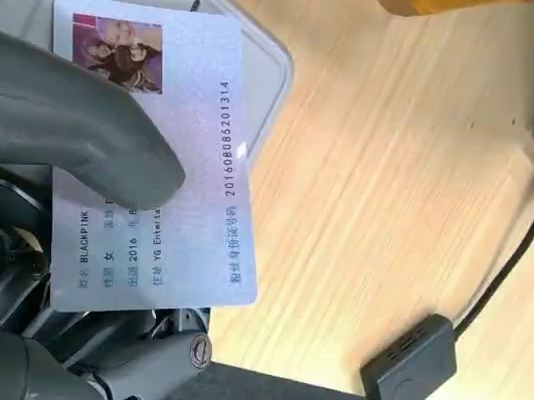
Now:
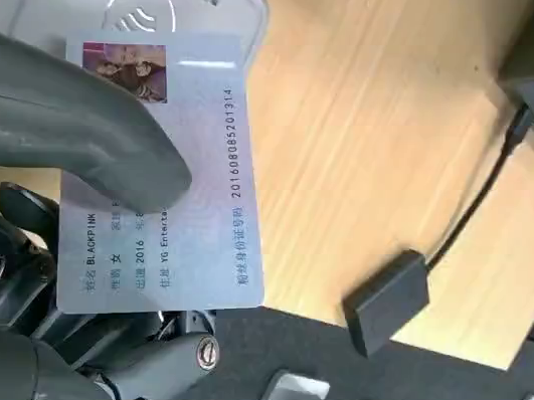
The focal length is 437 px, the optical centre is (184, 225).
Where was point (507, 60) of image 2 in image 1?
out of view
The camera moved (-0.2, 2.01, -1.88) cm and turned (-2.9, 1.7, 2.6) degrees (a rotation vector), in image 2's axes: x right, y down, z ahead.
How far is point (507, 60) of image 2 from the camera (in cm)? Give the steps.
Match in image 1: out of view, so can't triangulate
Depth by eye ≈ 31.9 cm
